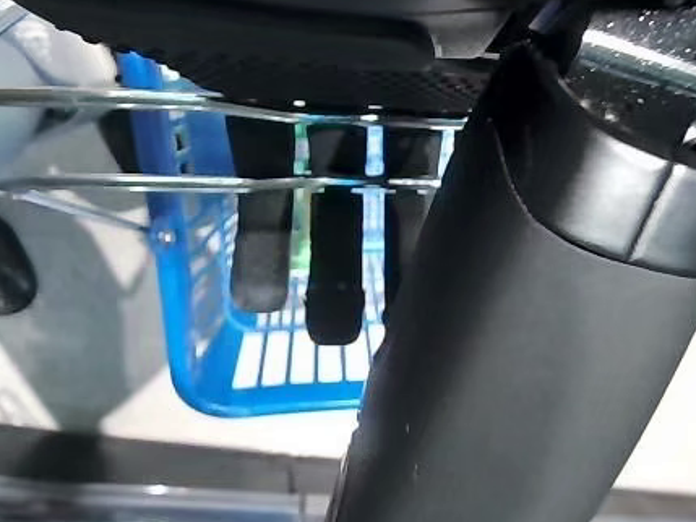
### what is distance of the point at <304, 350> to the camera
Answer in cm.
33 cm

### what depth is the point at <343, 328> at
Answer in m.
0.15 m

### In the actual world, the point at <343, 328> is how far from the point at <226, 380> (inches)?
7 in

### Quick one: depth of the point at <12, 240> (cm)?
51 cm

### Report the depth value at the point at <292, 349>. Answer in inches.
13 in

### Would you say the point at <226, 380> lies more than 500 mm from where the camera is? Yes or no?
no

